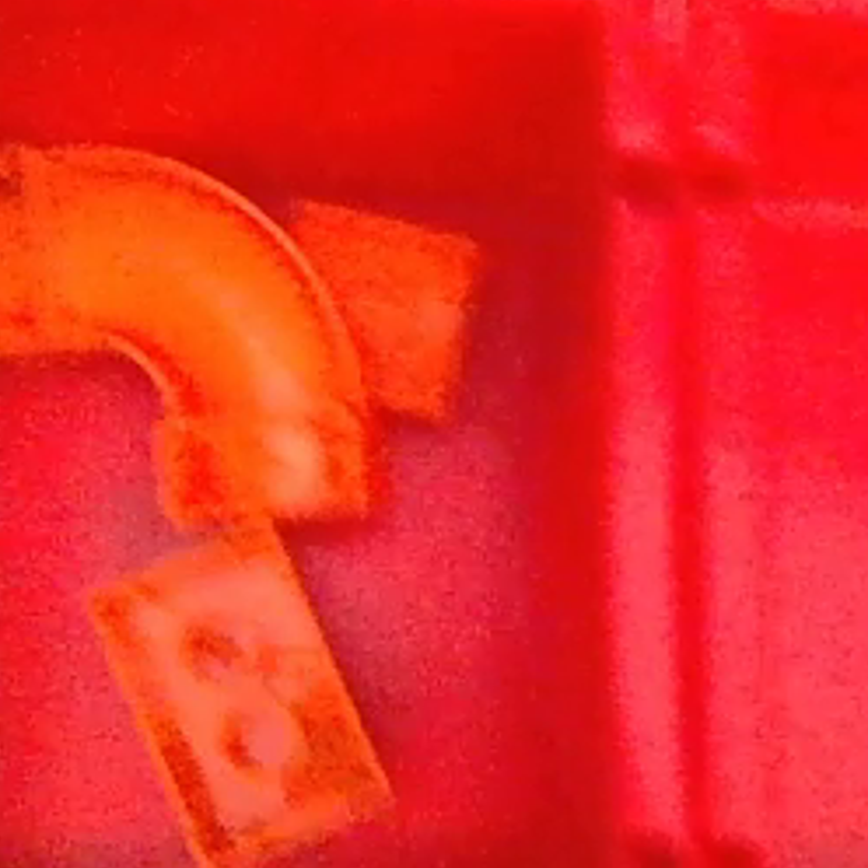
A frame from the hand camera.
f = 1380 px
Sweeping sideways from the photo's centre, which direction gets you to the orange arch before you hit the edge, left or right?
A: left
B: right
A
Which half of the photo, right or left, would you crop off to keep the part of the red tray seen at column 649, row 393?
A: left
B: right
A
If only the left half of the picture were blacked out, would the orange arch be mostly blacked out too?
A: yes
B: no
A
